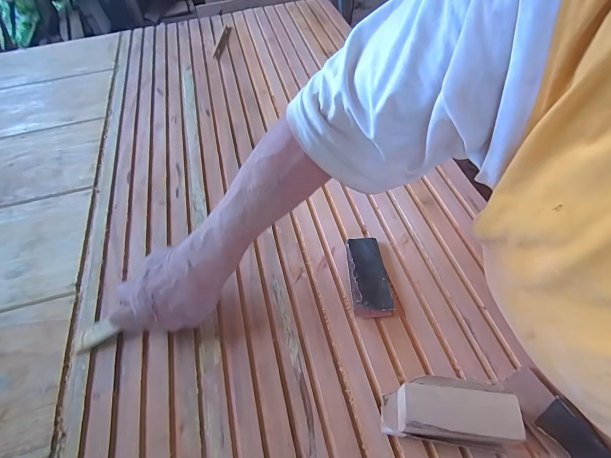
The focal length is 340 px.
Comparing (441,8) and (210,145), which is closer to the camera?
(441,8)

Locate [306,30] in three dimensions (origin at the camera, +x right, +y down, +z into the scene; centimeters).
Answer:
(0.3, -53.1, 90.4)

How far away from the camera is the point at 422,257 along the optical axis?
47.2 centimetres

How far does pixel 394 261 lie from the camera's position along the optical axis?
0.472 metres

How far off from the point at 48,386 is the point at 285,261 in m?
0.324

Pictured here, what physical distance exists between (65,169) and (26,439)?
1.517 ft

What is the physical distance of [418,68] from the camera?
0.790 feet

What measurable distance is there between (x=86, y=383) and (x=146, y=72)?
759 millimetres

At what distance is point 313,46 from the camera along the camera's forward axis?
84.6 cm

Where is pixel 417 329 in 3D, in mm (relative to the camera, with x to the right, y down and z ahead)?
(139, 124, 419)

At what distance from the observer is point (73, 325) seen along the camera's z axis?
0.450m

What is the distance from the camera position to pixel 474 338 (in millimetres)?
404

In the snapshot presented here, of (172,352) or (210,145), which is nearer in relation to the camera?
(172,352)

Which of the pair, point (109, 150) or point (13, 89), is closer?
point (109, 150)

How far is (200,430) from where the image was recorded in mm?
368

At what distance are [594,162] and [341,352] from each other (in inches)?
12.23

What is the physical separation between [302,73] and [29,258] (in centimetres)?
64.8

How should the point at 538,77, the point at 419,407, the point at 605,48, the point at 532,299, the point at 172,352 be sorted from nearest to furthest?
the point at 605,48, the point at 538,77, the point at 532,299, the point at 419,407, the point at 172,352

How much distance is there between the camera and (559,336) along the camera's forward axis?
27.4cm

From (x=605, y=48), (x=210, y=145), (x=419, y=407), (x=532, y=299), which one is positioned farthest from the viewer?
(x=210, y=145)

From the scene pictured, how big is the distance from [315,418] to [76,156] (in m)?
0.647

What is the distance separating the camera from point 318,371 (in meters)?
0.393

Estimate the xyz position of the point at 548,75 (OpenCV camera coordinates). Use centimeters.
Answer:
(13.1, -8.2, 18.1)
